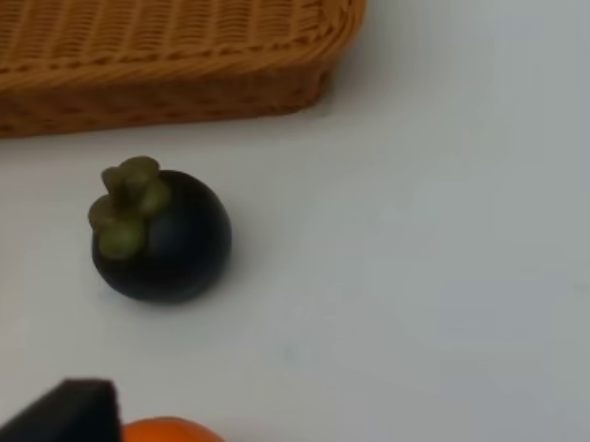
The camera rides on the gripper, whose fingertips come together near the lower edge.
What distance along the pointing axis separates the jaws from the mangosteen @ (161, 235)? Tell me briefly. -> 29.9 cm or so.
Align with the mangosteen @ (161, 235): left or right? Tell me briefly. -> Left for the mangosteen @ (161, 235).
